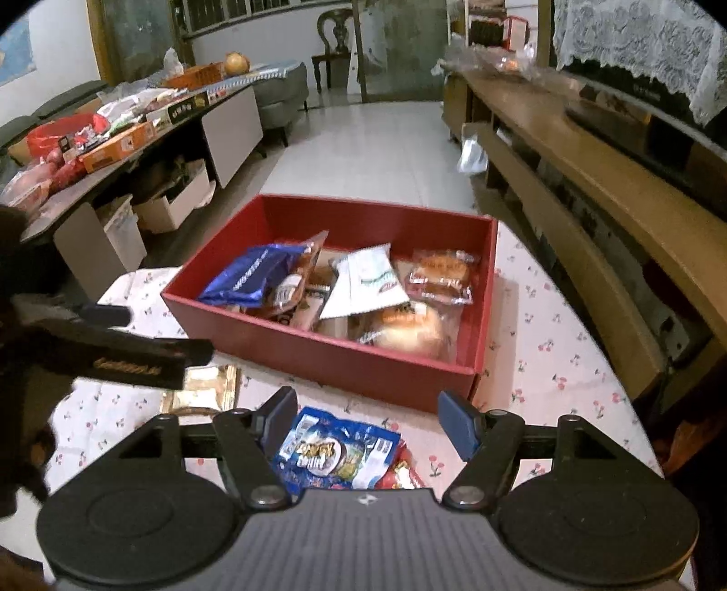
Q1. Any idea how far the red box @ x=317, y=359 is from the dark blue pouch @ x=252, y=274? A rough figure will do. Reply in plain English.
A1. The vector from the red box @ x=317, y=359 to the dark blue pouch @ x=252, y=274 has a length of 4 inches.

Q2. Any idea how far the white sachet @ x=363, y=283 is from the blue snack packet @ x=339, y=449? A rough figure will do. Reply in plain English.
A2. The vector from the white sachet @ x=363, y=283 to the blue snack packet @ x=339, y=449 has a length of 6 inches.

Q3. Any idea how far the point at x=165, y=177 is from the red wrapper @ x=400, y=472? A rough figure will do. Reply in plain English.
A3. The vector from the point at x=165, y=177 to the red wrapper @ x=400, y=472 has a length of 40 inches.

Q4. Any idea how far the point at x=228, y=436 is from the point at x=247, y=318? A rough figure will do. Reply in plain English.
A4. The vector from the point at x=228, y=436 to the point at x=247, y=318 has a length of 7 inches.

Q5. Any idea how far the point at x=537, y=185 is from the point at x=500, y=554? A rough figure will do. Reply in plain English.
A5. The vector from the point at x=537, y=185 to the point at x=500, y=554 has a length of 20 inches.

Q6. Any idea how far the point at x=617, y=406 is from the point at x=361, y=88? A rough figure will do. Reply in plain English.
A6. The vector from the point at x=617, y=406 to the point at x=361, y=88 has a length of 105 inches.

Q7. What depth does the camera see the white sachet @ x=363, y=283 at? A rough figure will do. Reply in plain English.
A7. The white sachet @ x=363, y=283 sits 12 inches from the camera.

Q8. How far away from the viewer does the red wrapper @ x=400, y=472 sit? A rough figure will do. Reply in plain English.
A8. The scene depth at the red wrapper @ x=400, y=472 is 8 inches.

